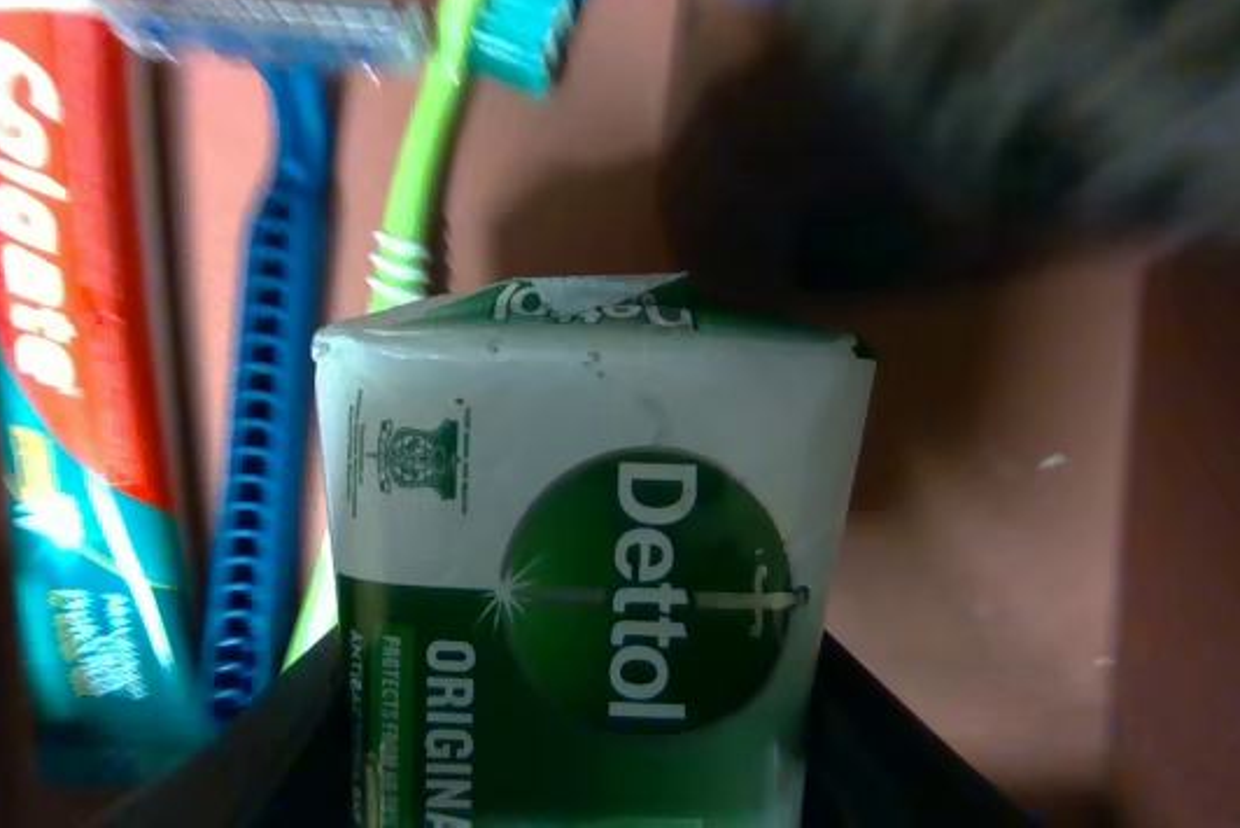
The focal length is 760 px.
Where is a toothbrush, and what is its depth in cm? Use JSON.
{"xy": [506, 26], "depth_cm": 10.4}
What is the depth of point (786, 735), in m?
0.072
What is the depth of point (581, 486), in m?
0.068
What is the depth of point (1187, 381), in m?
0.113
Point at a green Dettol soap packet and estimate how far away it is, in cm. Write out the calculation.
Position in the image: (595, 432)
Opposite edges: (336, 551), (835, 551)
Size in pixels = 835 - 336 = 499 px
True size: about 4.7 cm
Depth = focal length * true size / size in pixels = 760 * 4.7 / 499 = 7.2 cm
